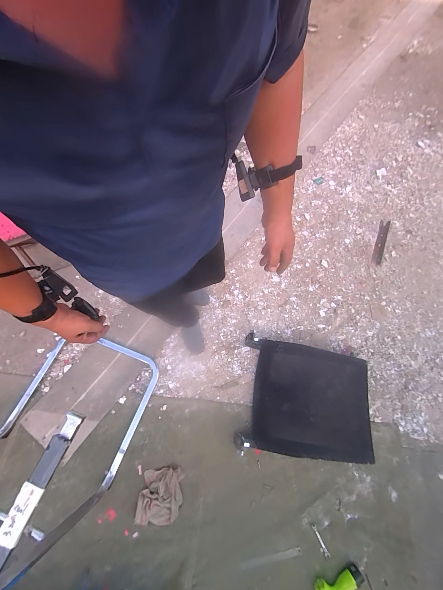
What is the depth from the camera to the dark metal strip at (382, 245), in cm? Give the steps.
Edge pixels: (386, 222), (375, 265)
Actual span parallel to the image plane ≈ 29.6 cm
Span in the image = √((386 - 375)² + (265 - 222)²) = 44 px
Focal length ≈ 220 px
Distance = focal length × actual span / span in the image = 220 × 29.6 / 44 = 148.0 cm
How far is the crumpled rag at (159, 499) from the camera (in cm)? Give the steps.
Edge pixels: (162, 467), (162, 526)
Actual span parallel to the image plane ≈ 24.8 cm
Span in the image = 526 - 467 = 59 px
Distance = focal length × actual span / span in the image = 220 × 24.8 / 59 = 92.5 cm
